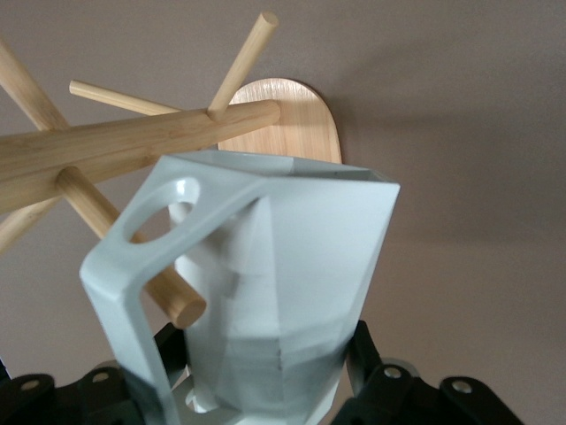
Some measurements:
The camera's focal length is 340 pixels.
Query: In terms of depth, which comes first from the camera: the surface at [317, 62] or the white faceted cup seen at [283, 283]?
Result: The white faceted cup seen at [283, 283].
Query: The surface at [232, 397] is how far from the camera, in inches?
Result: 5.1 inches.
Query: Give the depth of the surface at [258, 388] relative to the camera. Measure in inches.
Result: 4.9 inches.
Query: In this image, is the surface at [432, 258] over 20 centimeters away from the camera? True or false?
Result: True.
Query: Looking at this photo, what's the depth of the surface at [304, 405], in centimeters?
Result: 13.4 centimeters.
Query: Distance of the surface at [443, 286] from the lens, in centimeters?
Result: 35.8 centimeters.
